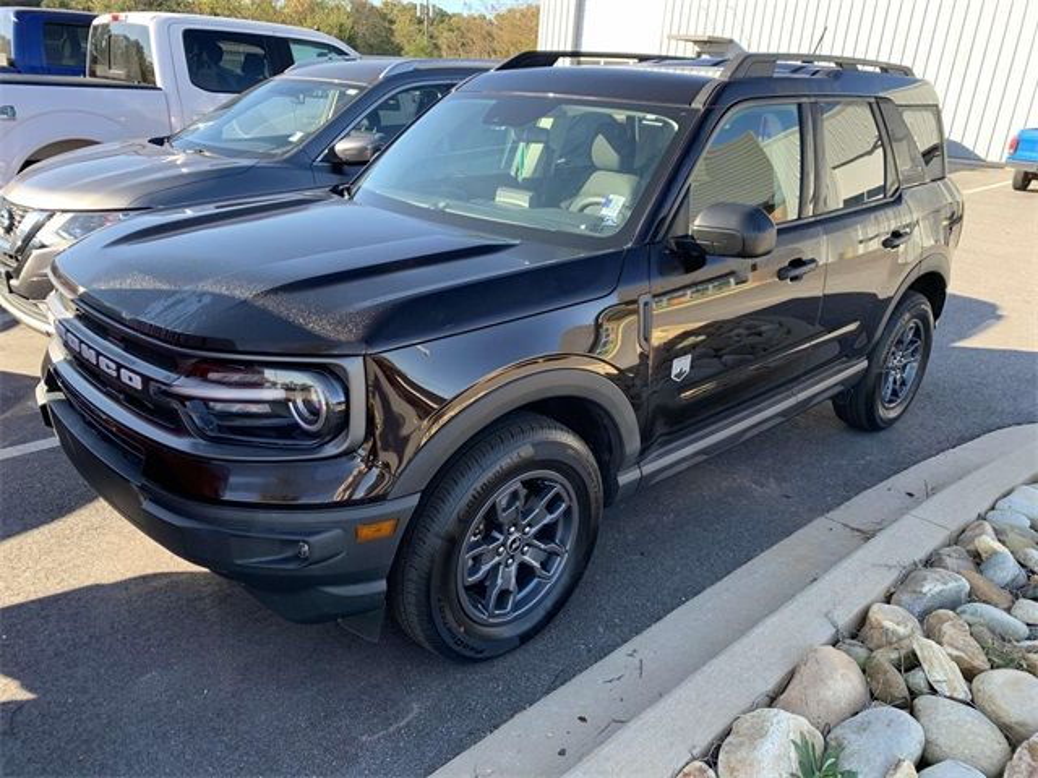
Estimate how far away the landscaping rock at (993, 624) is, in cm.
280.1
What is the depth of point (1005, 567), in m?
3.148
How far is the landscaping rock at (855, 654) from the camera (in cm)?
267.4
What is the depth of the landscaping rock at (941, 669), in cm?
248.4
